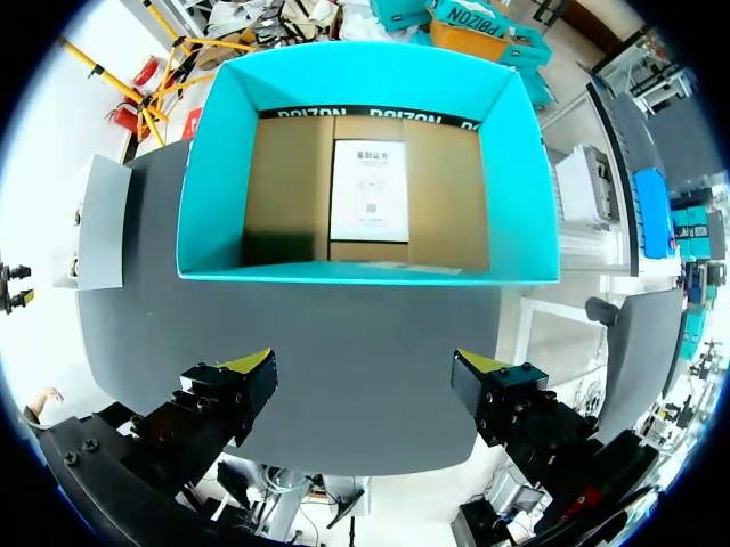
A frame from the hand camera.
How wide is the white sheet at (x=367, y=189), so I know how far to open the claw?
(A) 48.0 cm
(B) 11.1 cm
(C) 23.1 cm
(B)
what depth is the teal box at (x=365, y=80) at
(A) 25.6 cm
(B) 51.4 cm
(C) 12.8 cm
(A)
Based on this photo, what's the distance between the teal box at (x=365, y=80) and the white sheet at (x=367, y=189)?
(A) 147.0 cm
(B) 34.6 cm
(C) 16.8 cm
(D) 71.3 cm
(C)
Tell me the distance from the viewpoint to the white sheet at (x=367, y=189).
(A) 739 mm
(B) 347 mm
(B)
